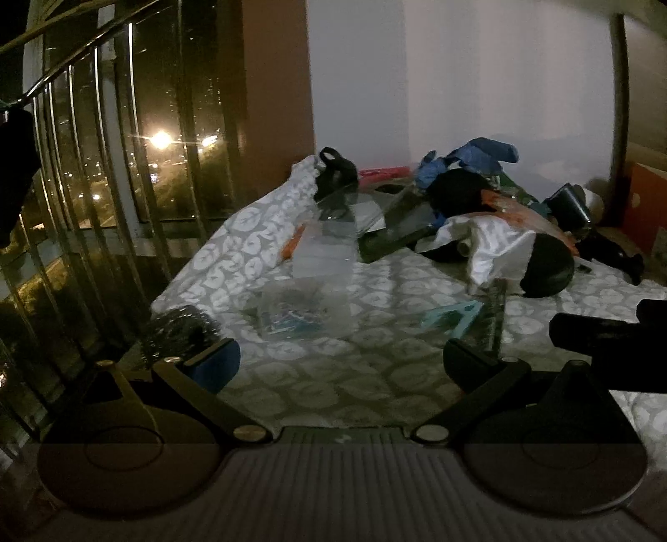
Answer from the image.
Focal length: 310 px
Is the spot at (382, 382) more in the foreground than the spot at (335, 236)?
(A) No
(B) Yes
(B) Yes
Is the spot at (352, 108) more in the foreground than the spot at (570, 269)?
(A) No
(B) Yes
(A) No
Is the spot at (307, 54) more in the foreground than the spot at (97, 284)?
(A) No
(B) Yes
(B) Yes
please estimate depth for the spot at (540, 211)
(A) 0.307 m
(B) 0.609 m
(A) 0.307 m
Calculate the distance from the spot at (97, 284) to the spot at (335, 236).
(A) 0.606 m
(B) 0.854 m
(B) 0.854 m
